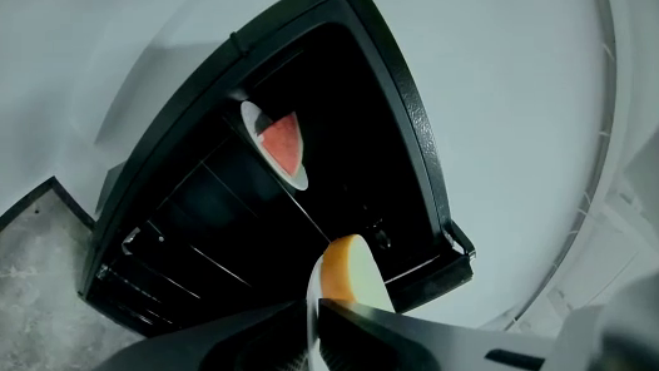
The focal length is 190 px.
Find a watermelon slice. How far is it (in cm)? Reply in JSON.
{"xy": [281, 141], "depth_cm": 24.8}
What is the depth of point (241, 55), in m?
0.121
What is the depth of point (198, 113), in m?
0.145
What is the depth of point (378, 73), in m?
0.138
